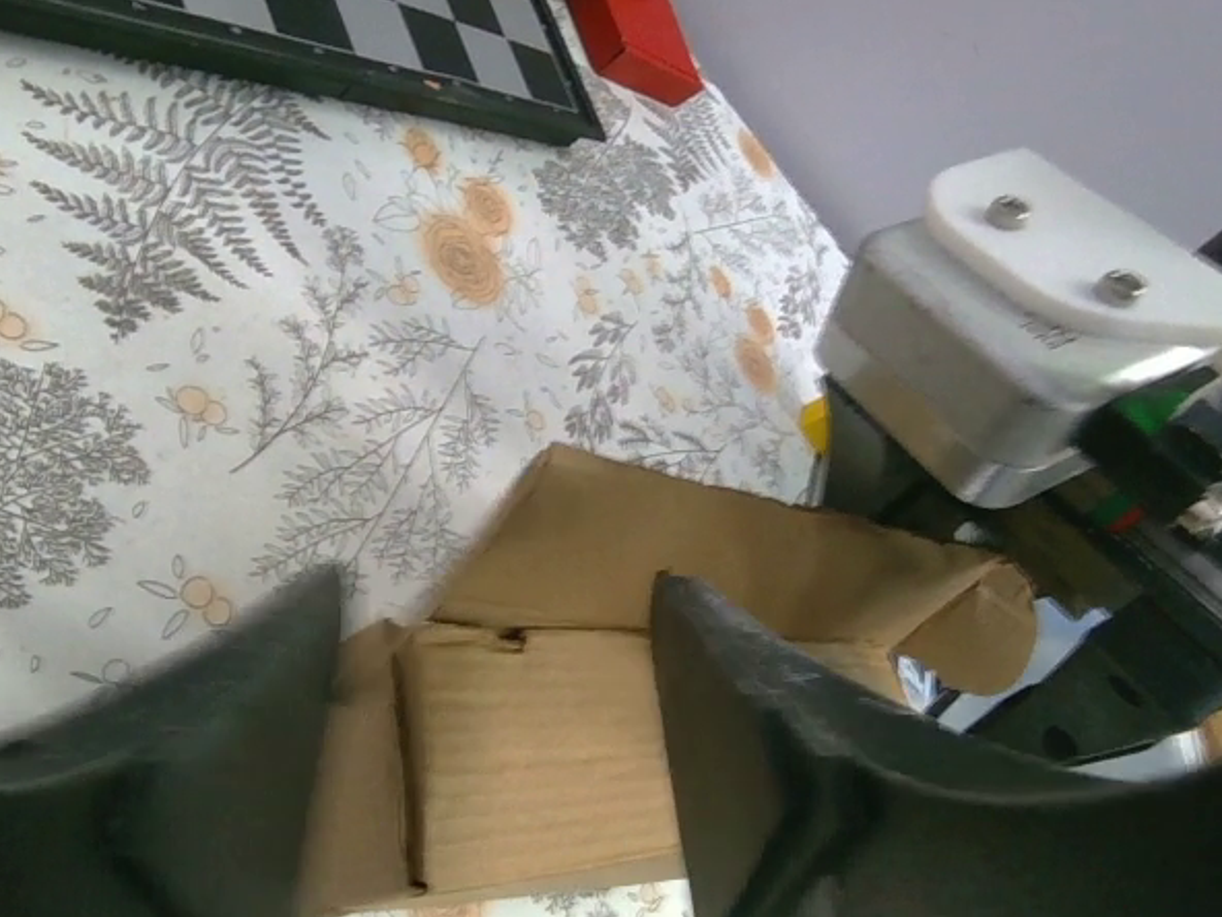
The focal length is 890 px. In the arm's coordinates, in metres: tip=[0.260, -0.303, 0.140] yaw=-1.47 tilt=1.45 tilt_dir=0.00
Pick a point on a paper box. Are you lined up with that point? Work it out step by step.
Paper box: at (490, 775)
Going straight down, the gripper lands at: (400, 648)
Error right in the picture ≈ 0.023 m
Error up in the picture ≈ -0.020 m
Picture right, in the arm's axes = (cos(yaw), sin(yaw)) = (cos(-1.47), sin(-1.47)) = (0.101, -0.995)
Picture up, in the arm's axes = (-sin(yaw), cos(yaw)) = (0.995, 0.101)
Move = error right × picture right + error up × picture up = 0.023 × (0.101, -0.995) + (-0.020) × (0.995, 0.101) = (-0.018, -0.025) m
Goal = tip + move = (0.260, -0.303) + (-0.018, -0.025) = (0.242, -0.328) m
Distance to move = √((-0.018)² + (-0.025)²) = 0.031 m
Lined up (within 0.02 m)? 0.031 ≥ 0.02, so no
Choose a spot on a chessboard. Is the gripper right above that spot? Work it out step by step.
Chessboard: at (442, 50)
Going straight down, the gripper lands at: (400, 648)
Error right in the picture ≈ 0.040 m
Error up in the picture ≈ 0.310 m
Picture right, in the arm's axes = (cos(yaw), sin(yaw)) = (cos(-1.47), sin(-1.47)) = (0.101, -0.995)
Picture up, in the arm's axes = (-sin(yaw), cos(yaw)) = (0.995, 0.101)
Move = error right × picture right + error up × picture up = 0.040 × (0.101, -0.995) + 0.310 × (0.995, 0.101) = (0.312, -0.008) m
Goal = tip + move = (0.260, -0.303) + (0.312, -0.008) = (0.572, -0.311) m
Distance to move = √(0.312² + (-0.008)²) = 0.312 m
Lined up (within 0.02 m)? 0.312 ≥ 0.02, so no
